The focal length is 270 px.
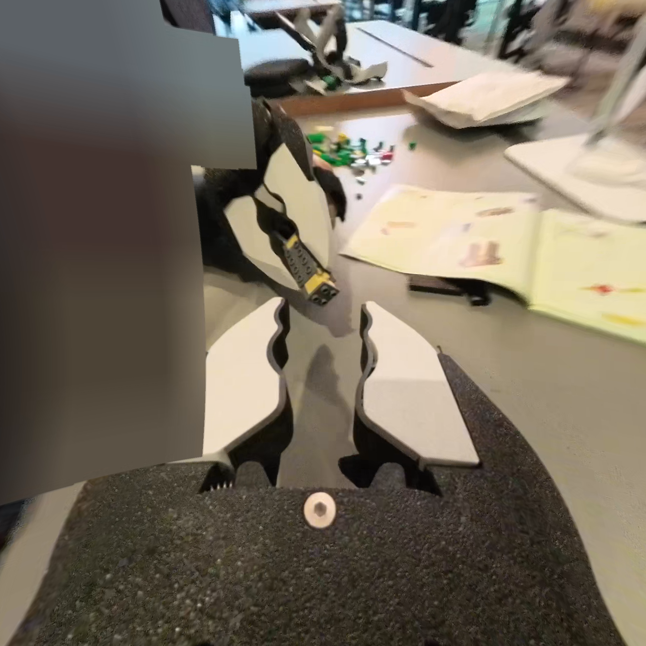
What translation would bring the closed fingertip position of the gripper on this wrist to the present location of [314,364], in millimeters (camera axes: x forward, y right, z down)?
(79, -7, 44)

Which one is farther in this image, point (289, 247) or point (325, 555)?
point (289, 247)

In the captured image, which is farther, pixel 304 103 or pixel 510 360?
pixel 304 103

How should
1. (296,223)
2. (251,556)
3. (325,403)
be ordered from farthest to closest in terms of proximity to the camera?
(325,403), (296,223), (251,556)

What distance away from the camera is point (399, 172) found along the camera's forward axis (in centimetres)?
41.7

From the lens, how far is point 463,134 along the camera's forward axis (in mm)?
491

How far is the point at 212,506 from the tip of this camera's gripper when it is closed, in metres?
0.105

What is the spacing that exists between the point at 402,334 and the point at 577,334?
215 mm

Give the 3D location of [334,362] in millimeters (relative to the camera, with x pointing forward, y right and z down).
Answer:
(222, 10, 33)

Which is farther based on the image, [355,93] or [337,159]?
[355,93]

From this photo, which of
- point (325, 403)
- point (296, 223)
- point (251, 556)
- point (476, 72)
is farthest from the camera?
point (476, 72)

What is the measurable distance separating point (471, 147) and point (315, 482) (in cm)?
54.8

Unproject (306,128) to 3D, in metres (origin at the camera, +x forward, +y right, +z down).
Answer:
(0.555, -0.035, -0.399)

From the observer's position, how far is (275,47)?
1.034 metres

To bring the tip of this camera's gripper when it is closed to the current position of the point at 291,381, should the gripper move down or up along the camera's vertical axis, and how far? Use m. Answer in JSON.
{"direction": "down", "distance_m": 0.056}

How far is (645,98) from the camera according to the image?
2.228 meters

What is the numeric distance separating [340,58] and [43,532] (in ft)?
2.920

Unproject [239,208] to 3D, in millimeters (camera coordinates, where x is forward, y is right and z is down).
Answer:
(200, -62, -85)

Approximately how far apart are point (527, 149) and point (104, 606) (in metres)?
0.614

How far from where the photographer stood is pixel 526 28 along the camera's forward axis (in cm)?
260.7

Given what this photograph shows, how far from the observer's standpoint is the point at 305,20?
617 millimetres

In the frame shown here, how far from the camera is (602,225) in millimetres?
302

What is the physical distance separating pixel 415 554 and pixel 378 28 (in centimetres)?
176.7

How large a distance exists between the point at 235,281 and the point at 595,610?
29.6 centimetres

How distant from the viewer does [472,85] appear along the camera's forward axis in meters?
0.502

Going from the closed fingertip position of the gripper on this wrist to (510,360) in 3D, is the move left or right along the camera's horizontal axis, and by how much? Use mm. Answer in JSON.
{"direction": "right", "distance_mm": 147}

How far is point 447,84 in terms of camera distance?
1.990 feet
